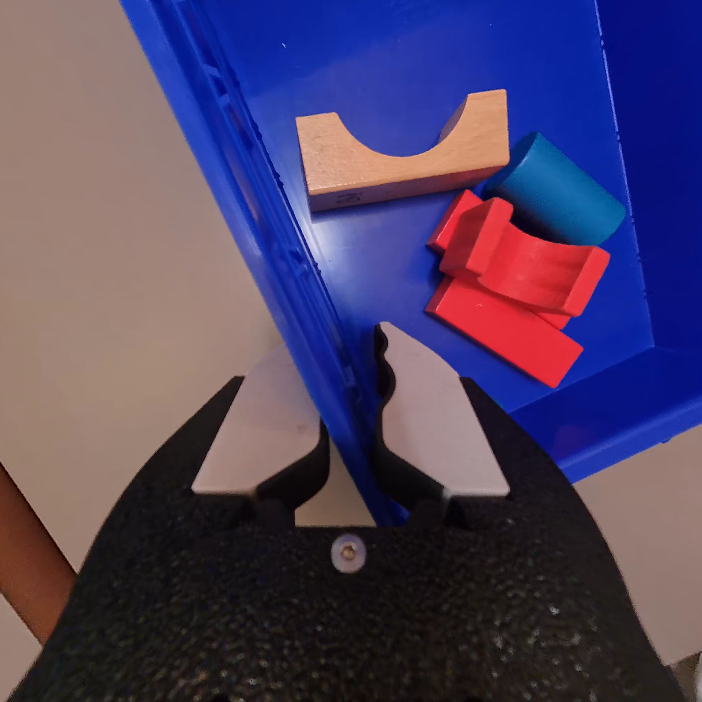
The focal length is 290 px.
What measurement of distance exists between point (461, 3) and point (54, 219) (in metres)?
0.223

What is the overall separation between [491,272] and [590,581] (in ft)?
0.410

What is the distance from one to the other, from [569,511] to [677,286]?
19.3cm

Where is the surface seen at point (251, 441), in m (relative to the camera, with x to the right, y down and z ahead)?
(-0.025, 0.022, 0.073)

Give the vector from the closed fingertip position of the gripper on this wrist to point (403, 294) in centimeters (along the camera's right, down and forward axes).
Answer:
(3.0, -2.1, 2.2)

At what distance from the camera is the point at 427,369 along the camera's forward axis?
0.097 metres

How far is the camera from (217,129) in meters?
0.066

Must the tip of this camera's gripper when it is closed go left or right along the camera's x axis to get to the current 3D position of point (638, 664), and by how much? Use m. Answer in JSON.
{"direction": "right", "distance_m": 0.040}

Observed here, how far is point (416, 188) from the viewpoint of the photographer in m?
0.141

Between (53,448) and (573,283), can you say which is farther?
(53,448)

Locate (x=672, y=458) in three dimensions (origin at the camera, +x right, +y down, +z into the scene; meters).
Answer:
(0.237, 0.079, 0.217)

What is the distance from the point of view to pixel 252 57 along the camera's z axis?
0.442ft

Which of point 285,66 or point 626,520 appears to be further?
point 626,520

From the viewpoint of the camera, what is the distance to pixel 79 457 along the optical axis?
0.546 feet

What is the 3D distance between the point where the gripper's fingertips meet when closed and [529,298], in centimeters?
8.8

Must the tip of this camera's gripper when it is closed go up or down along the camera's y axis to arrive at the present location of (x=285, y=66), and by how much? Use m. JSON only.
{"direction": "up", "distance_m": 0.122}

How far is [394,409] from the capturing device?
0.268ft

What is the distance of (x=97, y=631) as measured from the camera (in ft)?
0.142

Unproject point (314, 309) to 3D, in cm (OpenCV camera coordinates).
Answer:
(-1.2, -1.3, 9.4)

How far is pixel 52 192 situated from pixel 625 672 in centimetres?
23.7

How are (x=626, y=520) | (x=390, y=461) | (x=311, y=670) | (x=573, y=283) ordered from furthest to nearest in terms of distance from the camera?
(x=626, y=520), (x=573, y=283), (x=390, y=461), (x=311, y=670)

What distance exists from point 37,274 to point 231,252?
0.094 meters

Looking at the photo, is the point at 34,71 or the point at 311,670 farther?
the point at 34,71

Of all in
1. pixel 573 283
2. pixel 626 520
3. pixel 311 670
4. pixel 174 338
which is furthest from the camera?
pixel 626 520

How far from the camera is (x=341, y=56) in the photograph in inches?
5.49

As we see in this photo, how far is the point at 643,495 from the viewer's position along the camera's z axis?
221 mm

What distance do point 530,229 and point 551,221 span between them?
17 millimetres
